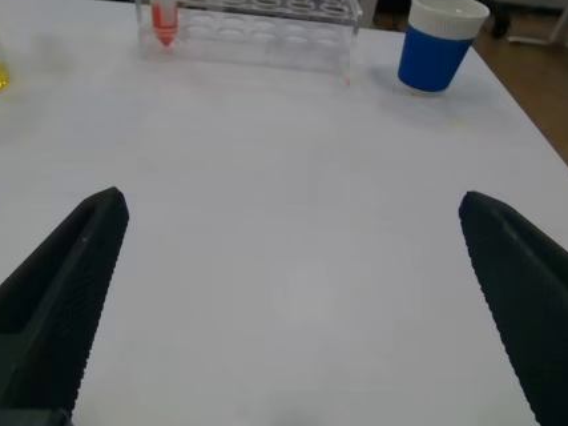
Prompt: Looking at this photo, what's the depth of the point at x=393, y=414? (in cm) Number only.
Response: 23

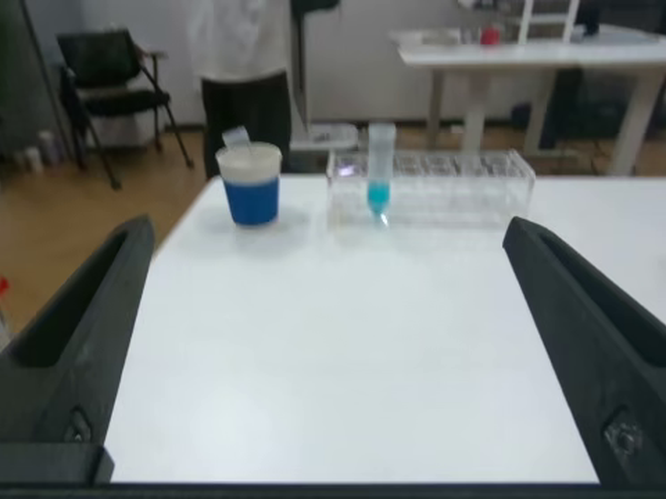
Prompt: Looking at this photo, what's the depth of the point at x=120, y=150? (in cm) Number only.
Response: 308

